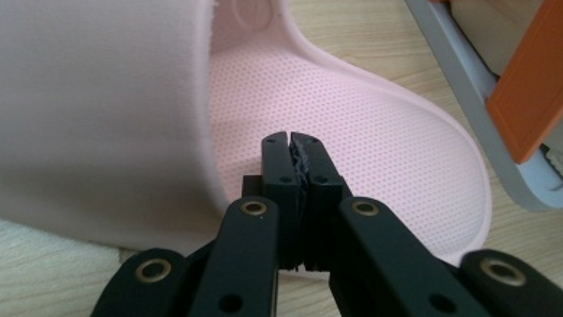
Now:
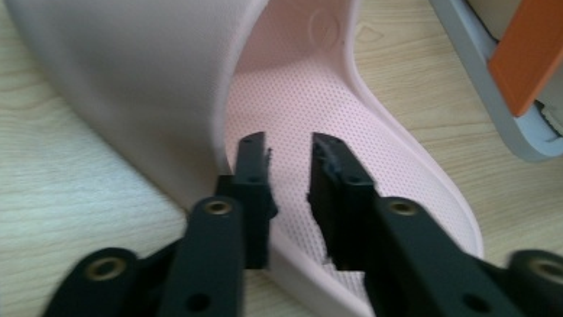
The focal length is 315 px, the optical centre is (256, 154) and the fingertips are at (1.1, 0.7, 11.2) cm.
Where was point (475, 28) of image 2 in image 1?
[471, 61]
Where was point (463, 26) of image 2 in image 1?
[458, 59]
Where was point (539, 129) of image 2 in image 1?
[543, 177]
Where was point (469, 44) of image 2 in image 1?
[465, 79]
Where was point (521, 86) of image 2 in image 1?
[525, 129]
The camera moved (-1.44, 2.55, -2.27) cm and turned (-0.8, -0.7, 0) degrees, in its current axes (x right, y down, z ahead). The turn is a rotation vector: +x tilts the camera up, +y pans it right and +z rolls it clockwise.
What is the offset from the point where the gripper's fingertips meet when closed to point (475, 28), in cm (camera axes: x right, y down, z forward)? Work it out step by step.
Match in image 1: (471, 61)
Lens distortion: small
Without the rotation = (471, 61) rotated by (0.8, 0.7, 0) degrees = (478, 55)
Disparity in y = 55 - 28 = 27 px
Pixels from centre = 55 - 154 = -99 px
Depth = (focal length * move down - pixels from centre * move ahead) / disparity = (315 * 2.55 - (-99) * (-2.27)) / 27 = (803.25 - 224.73) / 27 = 578.52 / 27 = 21.4 cm
Right of the camera ~ 15.1 cm
Down from the camera ~ -8.7 cm
Offset = (right, down, depth) - fingertips = (15.1, -8.7, 21.4) - (1.1, 0.7, 11.2) = (14.0, -9.4, 10.2) cm
Is that point where the fingertips would close? no
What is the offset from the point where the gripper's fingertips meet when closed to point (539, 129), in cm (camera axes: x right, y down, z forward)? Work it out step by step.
Match in image 1: (543, 177)
Lens distortion: small
Without the rotation = (543, 177) rotated by (0.8, 0.7, 0) degrees = (550, 173)
Disparity in y = 173 - 129 = 44 px
Pixels from centre = 173 - 154 = 19 px
Depth = (focal length * move down - pixels from centre * move ahead) / disparity = (315 * 2.55 - 19 * (-2.27)) / 44 = (803.25 - (-43.13)) / 44 = 846.38 / 44 = 19.2 cm
Right of the camera ~ 17.5 cm
Down from the camera ~ -1.5 cm
Offset = (right, down, depth) - fingertips = (17.5, -1.5, 19.2) - (1.1, 0.7, 11.2) = (16.4, -2.2, 8.0) cm
Is that point where the fingertips would close? no
